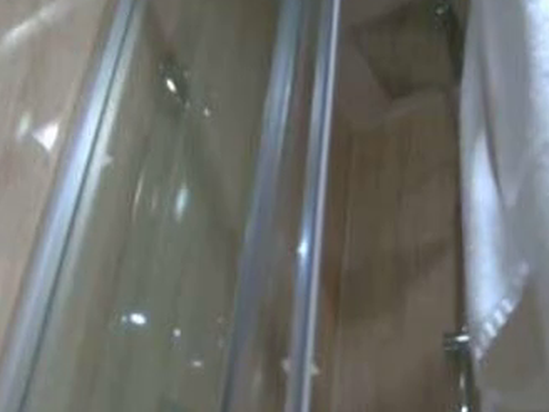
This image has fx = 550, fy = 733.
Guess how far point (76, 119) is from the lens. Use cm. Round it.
92 centimeters
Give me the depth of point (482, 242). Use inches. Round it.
19 inches
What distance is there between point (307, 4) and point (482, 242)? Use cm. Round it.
37 centimeters
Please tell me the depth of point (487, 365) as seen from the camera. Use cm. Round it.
45 centimeters
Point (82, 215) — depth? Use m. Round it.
0.86 meters
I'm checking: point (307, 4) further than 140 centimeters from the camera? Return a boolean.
false
